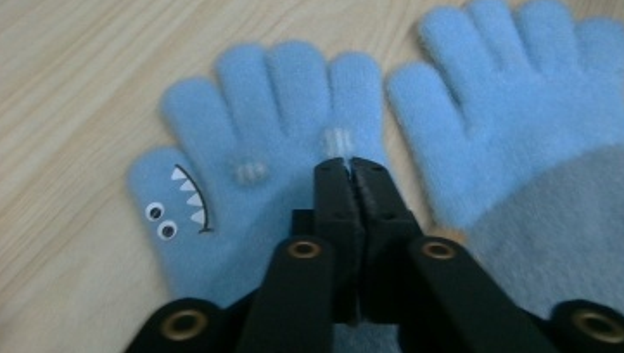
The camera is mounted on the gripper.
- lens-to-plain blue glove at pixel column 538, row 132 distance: 12.2 centimetres
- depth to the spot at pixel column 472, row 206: 10.7 centimetres
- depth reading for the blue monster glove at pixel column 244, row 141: 10.9 centimetres
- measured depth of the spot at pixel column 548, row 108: 12.4 centimetres
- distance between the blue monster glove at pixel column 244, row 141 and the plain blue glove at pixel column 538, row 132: 9.5 centimetres
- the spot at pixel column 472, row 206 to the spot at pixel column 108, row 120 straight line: 12.1 centimetres
